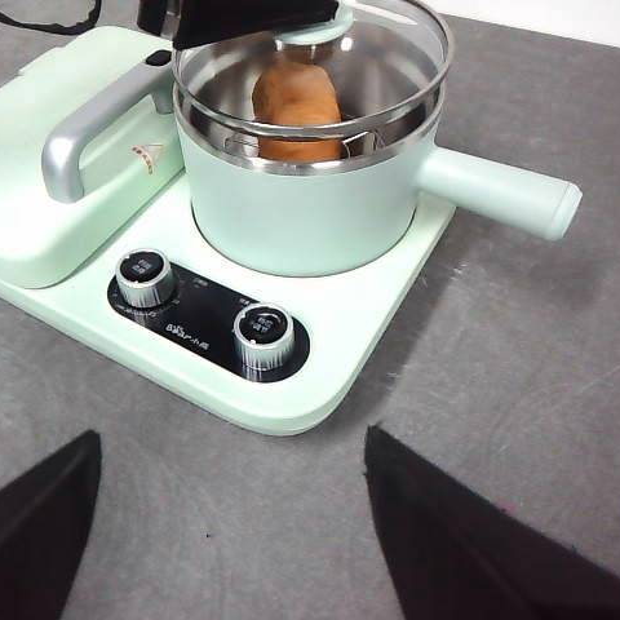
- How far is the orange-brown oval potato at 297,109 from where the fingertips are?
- 0.258 m
